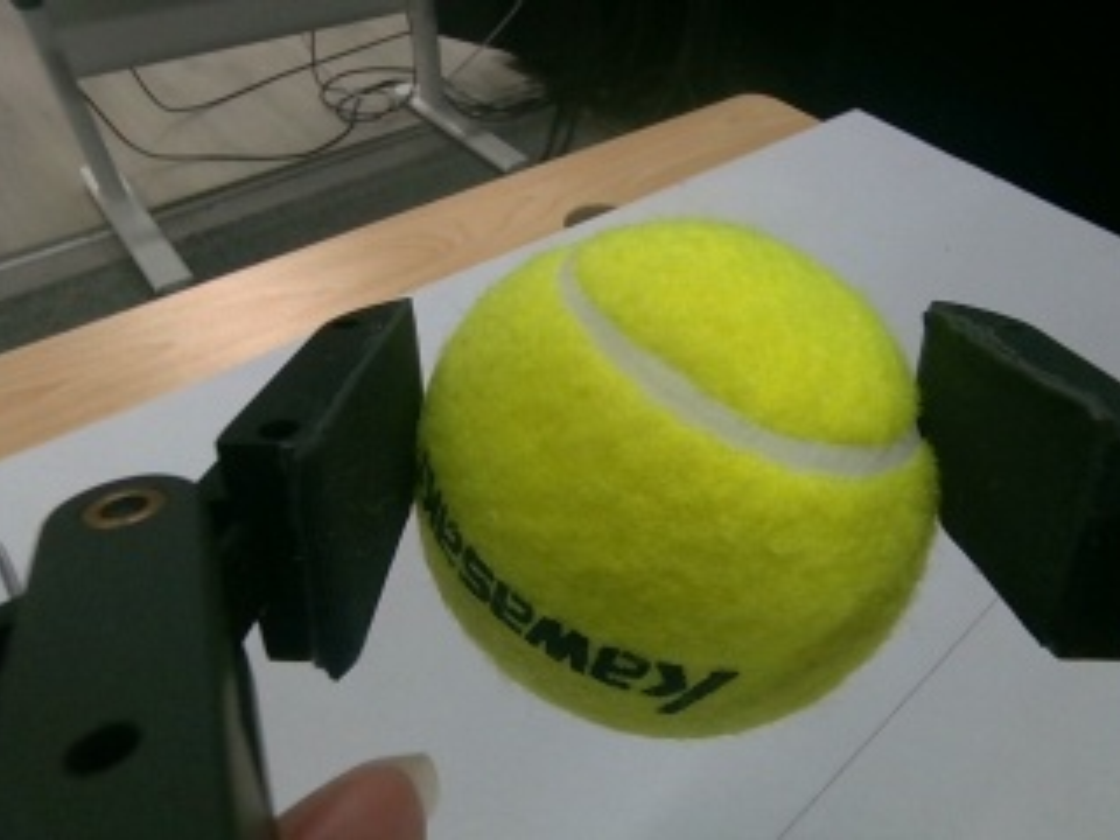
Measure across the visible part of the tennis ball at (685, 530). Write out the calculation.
Physical size ≈ 5.9 cm
Edges: (611, 233), (735, 729)
Size in the image = √((735 - 611)² + (729 - 233)²) = 511 px
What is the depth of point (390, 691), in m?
0.25
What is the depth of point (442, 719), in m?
0.25
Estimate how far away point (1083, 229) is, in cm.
50.8
